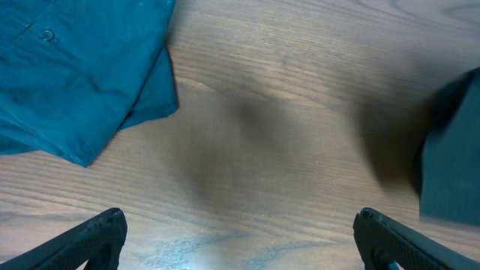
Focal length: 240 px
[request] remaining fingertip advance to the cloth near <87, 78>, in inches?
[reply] 8.8 in.
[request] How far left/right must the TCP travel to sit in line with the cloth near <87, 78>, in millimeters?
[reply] Left 188 mm.
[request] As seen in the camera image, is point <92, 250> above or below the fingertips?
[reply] Below.
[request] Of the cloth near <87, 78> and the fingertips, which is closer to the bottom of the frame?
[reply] The fingertips.
